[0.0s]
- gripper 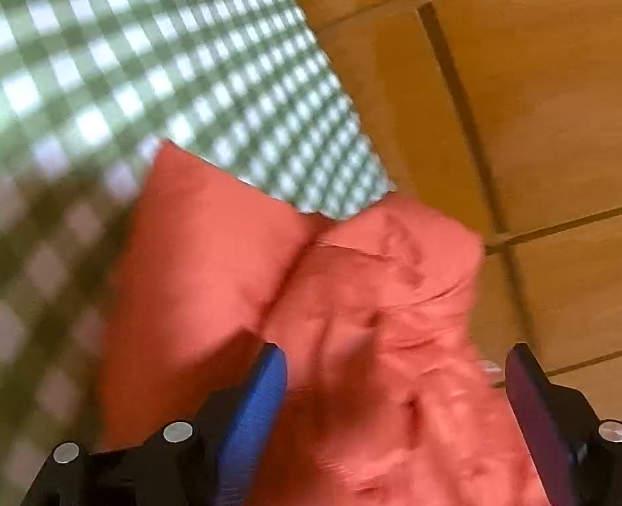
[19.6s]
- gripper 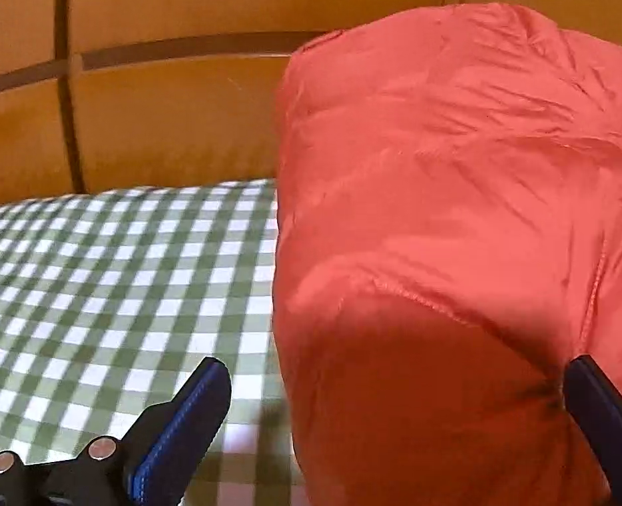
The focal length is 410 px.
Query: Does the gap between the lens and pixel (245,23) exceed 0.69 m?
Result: no
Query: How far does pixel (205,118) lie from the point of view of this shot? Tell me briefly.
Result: Around 0.365 m.
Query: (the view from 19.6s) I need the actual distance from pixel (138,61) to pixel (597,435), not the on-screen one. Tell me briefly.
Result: 0.418 m or so.
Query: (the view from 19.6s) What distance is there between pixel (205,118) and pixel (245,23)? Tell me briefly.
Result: Best guess: 0.095 m.
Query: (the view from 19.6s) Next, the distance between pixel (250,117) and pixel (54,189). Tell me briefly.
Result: Looks like 0.251 m.
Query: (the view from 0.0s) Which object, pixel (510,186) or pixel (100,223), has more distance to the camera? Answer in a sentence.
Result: Pixel (510,186) is more distant.
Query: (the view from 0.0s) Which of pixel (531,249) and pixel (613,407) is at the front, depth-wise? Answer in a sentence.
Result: That would be pixel (531,249).
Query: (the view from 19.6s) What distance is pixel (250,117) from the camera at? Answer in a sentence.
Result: It's about 0.361 m away.
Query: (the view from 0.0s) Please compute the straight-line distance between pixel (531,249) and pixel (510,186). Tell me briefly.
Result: Roughly 0.121 m in a straight line.
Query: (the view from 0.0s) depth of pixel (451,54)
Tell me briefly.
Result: Around 0.454 m.
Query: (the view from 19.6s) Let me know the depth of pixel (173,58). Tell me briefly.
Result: 0.336 m from the camera.
